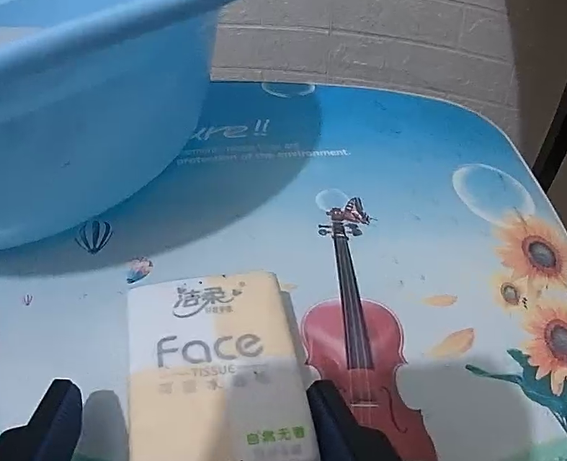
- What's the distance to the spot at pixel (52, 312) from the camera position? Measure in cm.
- Approximately 14.0 centimeters.
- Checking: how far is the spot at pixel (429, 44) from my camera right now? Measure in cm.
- About 59.2 centimeters from the camera.
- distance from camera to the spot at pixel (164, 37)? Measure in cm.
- 12.3 centimeters from the camera.
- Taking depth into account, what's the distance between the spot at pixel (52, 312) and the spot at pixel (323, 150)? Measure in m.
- 0.150 meters
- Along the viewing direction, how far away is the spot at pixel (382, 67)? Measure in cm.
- I'd estimate 63.1 centimeters.
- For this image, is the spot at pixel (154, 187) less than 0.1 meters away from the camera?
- No.
